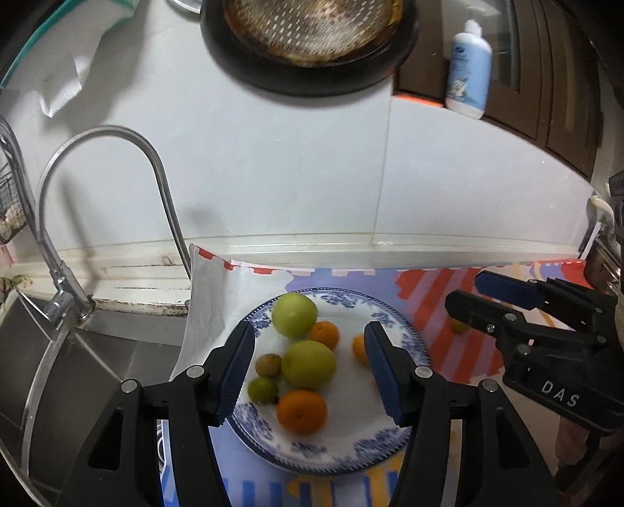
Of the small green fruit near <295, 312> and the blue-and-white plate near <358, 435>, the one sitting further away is the small green fruit.
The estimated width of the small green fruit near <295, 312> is 4.4 cm.
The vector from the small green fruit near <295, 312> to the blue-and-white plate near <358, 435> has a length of 13.5 cm.
